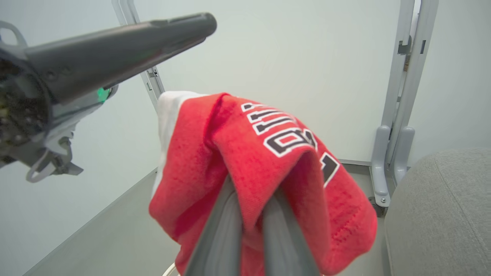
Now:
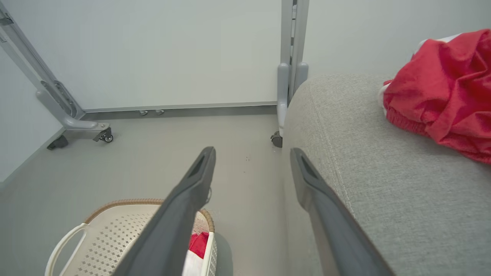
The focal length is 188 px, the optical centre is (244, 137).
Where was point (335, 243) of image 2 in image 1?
on the gripper
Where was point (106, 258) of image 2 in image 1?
out of view
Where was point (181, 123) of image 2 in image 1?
hidden
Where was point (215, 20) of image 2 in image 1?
[316, 82]
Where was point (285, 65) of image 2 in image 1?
[386, 127]
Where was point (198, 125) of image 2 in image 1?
hidden
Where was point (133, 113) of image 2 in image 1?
hidden
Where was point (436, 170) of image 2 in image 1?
out of view
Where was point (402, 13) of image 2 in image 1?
out of view
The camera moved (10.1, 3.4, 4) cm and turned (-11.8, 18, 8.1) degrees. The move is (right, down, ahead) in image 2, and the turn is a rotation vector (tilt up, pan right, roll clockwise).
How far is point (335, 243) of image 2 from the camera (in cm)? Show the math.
Match in image 1: it moves with the camera, so can't triangulate
Depth ≈ 6.1 cm
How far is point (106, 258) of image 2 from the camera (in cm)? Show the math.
Match in image 1: out of view, so can't triangulate
Depth ≈ 42.4 cm
